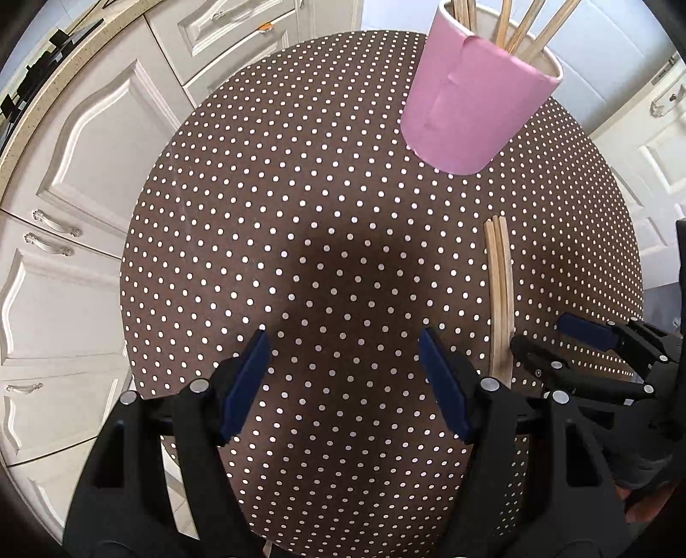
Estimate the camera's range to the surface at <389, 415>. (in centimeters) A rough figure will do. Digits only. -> 14
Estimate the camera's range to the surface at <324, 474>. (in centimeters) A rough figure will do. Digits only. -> 13
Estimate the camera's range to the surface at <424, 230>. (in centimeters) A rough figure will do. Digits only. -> 16
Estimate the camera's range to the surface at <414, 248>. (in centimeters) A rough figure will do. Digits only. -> 16
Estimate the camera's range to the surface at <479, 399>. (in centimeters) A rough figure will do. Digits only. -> 7
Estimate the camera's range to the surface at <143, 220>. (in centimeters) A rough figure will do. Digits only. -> 16
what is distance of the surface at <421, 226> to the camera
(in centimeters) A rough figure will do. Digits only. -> 17
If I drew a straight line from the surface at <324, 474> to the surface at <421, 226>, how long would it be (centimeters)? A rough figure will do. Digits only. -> 18
